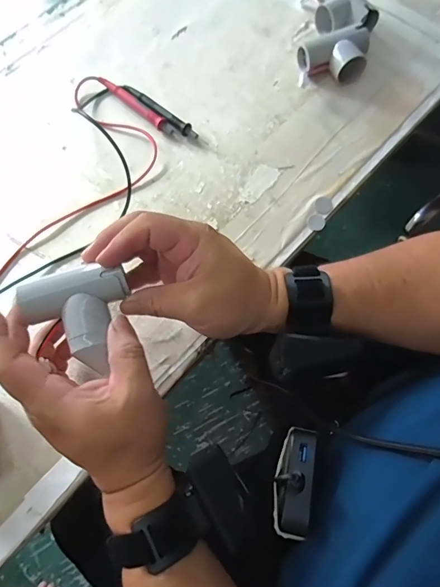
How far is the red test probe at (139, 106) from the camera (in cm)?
44.9
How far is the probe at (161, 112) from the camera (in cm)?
44.8
